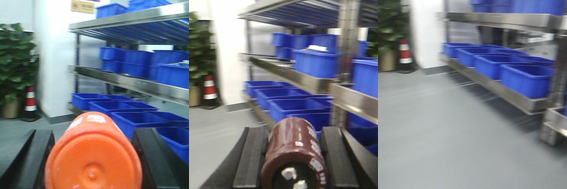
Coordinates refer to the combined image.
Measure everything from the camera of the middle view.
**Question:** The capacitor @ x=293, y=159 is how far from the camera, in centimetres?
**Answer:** 8.9 centimetres.

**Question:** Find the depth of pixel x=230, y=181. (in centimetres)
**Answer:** 7.6 centimetres.

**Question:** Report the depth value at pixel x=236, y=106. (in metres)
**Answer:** 3.194 metres.

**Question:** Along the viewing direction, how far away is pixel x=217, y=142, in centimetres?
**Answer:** 228.5 centimetres.

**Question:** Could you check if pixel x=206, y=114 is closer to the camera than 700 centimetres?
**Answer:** Yes.

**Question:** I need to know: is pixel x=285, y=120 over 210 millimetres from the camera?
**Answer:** No.

